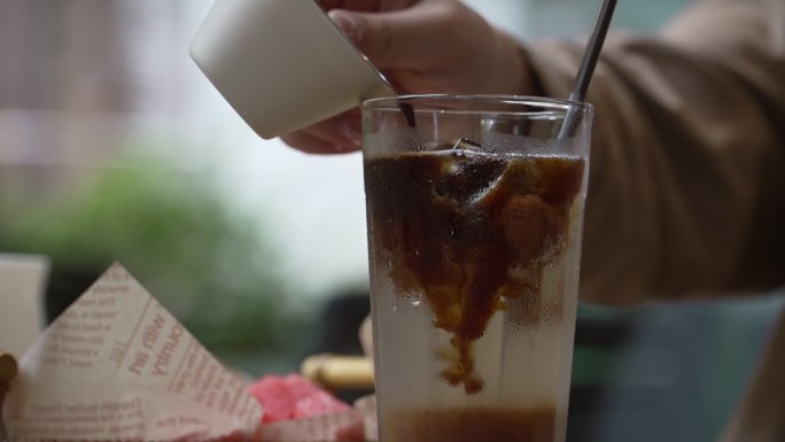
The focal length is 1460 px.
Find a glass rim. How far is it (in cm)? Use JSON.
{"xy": [479, 100], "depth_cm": 50.8}
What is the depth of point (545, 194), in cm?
49.9
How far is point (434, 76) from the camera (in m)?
0.61
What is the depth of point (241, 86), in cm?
52.6
